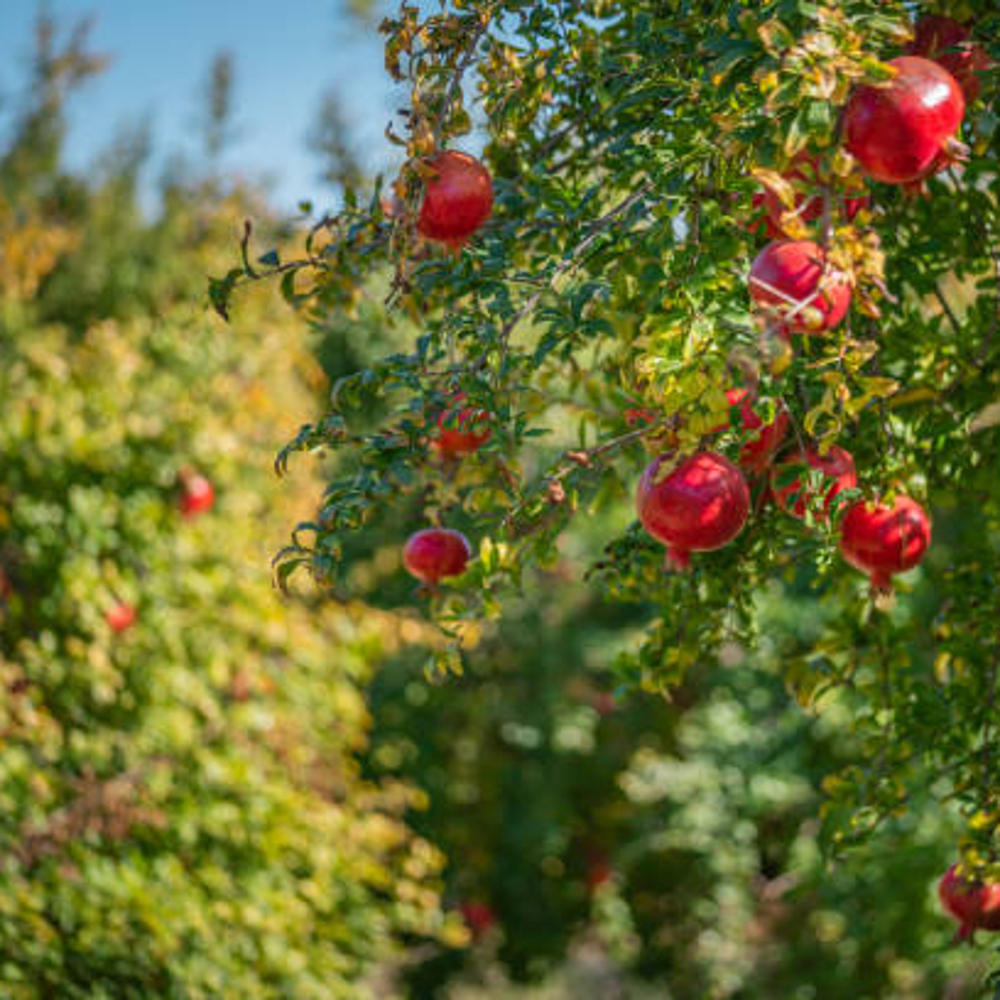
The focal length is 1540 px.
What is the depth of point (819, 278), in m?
1.13
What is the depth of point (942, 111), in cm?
112.0
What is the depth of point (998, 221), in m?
1.50
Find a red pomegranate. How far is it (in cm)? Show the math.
Location: (905, 121)
Edges: (863, 167), (949, 72)
Size in pixels = √((949 − 863)² + (167 − 72)²) = 128 px
Actual size ≈ 9.3 cm
Distance = focal length × actual size ÷ size in pixels = 1540 × 9.3 ÷ 128 = 111.9 cm
